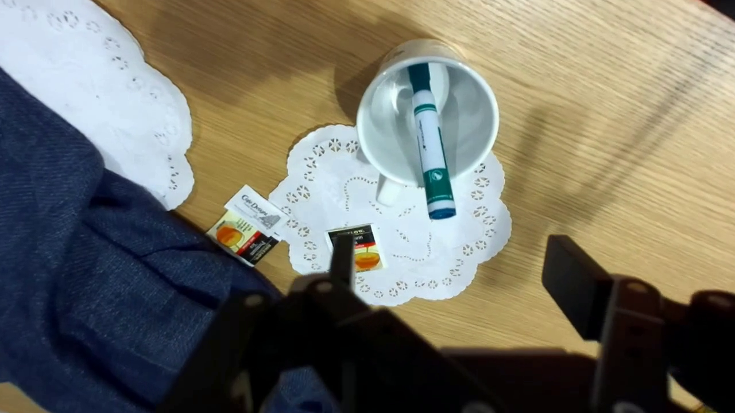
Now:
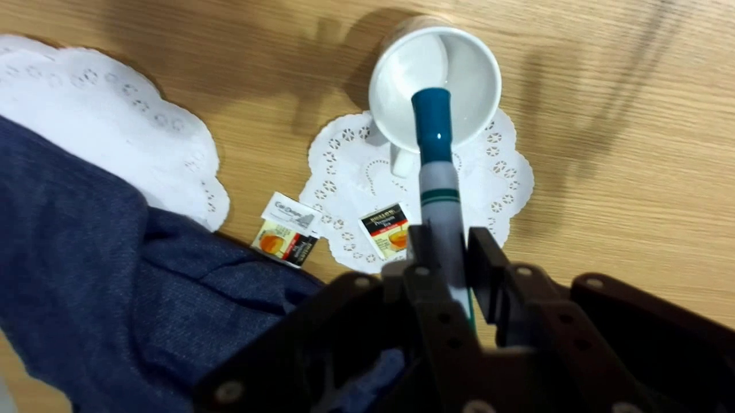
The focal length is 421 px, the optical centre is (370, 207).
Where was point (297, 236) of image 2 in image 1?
[258, 234]
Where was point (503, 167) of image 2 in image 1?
[483, 213]
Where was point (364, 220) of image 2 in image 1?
[331, 233]
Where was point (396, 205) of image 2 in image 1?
[367, 226]
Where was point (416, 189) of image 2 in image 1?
[390, 214]
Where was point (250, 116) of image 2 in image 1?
[235, 101]
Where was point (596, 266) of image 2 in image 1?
[551, 328]
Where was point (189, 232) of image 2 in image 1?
[143, 205]
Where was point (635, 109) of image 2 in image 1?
[626, 187]
